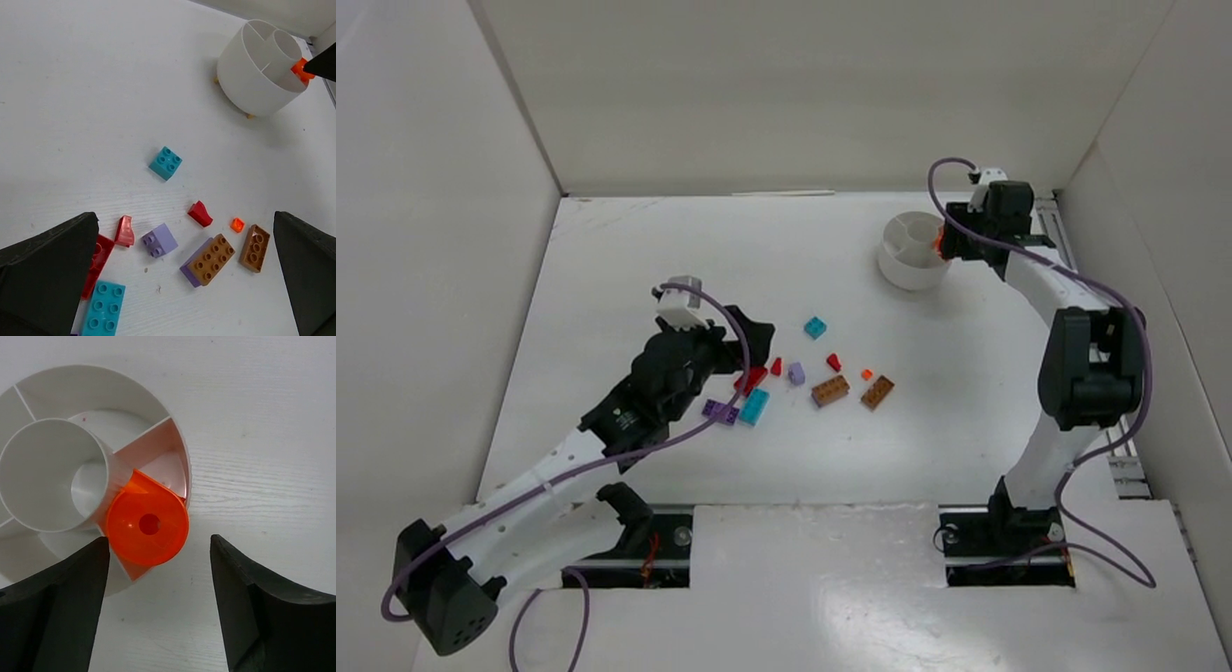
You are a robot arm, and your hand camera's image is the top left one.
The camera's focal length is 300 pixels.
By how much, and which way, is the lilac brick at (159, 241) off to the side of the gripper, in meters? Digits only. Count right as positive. -0.034
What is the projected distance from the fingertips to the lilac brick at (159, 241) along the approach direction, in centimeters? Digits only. 8.0
